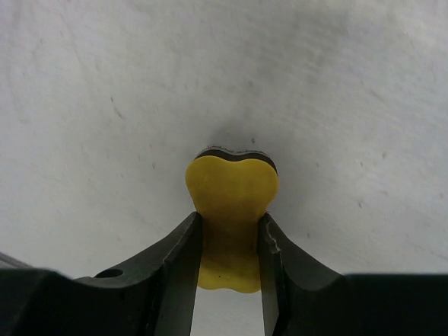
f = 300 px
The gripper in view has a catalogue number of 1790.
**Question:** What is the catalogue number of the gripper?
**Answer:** The gripper's catalogue number is 1790.

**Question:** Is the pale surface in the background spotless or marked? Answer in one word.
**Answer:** Marked

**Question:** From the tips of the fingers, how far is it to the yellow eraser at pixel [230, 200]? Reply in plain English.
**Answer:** The gap from the gripper tips to the yellow eraser at pixel [230, 200] is around 22 mm.

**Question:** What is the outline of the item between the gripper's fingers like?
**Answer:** Rounded, with a narrowed middle

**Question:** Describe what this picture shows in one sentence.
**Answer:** A black two-fingered gripper is around a yellow object with a dark layer beneath it, above a pale, marked surface.

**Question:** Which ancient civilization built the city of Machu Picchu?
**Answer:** The Inca civilization built Machu Picchu.

